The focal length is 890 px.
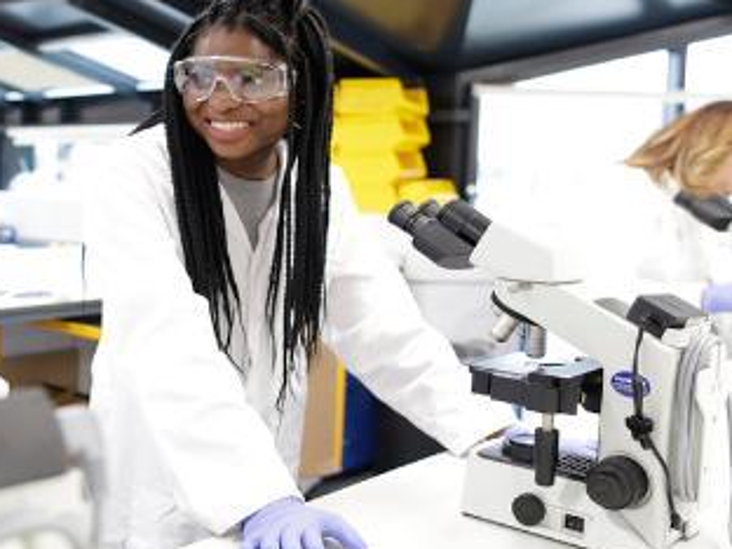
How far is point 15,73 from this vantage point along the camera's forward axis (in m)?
5.88

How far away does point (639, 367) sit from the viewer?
3.71 ft

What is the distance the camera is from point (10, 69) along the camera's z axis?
19.2 ft

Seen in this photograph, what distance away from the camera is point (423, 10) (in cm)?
367

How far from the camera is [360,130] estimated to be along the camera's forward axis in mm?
4039

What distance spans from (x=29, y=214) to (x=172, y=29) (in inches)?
47.9

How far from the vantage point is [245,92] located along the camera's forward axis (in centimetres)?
134

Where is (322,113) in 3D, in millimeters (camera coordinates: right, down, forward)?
(-74, -267, 1479)

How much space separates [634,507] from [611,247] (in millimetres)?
1657

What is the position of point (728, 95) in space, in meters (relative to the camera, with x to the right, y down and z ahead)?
(1.55, -0.78, 4.10)

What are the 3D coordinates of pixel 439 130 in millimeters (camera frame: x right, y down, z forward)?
(336, -677, 4246)

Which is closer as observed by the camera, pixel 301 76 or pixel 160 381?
pixel 160 381

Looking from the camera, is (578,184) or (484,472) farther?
(578,184)

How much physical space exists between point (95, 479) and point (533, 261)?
724mm

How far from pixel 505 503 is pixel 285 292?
0.51 meters

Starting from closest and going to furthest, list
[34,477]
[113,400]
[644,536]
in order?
[34,477], [644,536], [113,400]

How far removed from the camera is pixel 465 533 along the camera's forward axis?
117 centimetres

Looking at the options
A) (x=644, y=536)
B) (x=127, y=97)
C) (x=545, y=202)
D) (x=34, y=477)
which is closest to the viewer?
(x=34, y=477)

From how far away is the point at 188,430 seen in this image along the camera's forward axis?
3.78 ft

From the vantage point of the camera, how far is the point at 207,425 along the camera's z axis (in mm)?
1150

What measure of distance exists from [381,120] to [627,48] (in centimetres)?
126

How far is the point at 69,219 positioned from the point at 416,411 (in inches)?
124
